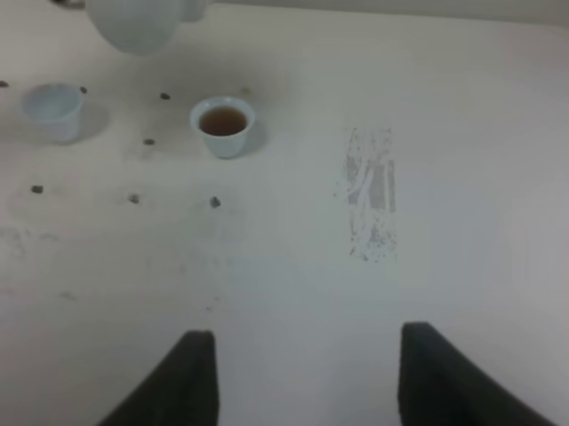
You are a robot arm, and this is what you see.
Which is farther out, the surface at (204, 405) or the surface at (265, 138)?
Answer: surface at (265, 138)
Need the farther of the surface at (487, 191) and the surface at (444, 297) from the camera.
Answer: surface at (487, 191)
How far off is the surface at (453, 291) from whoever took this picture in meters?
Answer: 0.429
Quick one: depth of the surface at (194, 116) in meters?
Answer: 0.489
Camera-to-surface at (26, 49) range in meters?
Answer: 0.617
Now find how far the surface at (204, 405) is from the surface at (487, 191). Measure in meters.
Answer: 0.449
